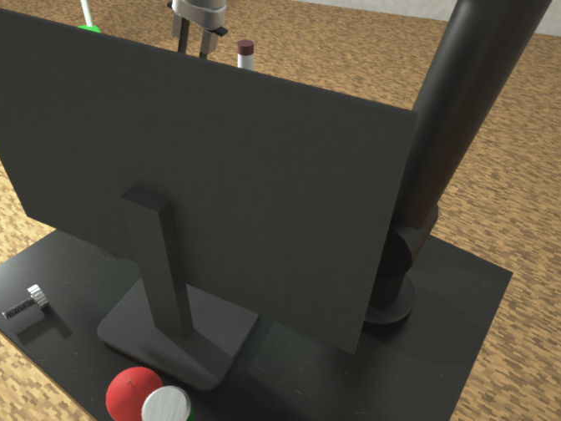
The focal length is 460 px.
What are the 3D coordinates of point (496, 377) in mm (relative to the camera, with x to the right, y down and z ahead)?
(679, 524, 1430)

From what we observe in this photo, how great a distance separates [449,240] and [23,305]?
1586mm

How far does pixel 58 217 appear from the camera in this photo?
69.1 cm

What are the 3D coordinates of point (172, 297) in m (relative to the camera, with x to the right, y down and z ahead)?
(-0.150, 0.121, 0.633)

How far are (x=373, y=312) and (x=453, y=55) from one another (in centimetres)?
41.8

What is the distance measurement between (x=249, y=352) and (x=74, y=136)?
15.61 inches

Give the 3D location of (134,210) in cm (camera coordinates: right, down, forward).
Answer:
(-17.2, 0.0, 53.9)

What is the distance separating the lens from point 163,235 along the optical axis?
547mm

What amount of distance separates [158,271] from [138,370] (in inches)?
5.34

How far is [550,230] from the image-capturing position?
192.9 cm

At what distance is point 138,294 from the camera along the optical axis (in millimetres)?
764

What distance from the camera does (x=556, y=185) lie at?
2.154m

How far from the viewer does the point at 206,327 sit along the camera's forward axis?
0.722 meters

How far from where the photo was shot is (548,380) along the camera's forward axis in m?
1.427

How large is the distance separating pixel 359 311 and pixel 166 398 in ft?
0.775

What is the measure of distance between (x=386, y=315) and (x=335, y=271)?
270 millimetres

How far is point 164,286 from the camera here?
0.622 metres

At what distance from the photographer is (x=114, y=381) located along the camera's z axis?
1.968ft
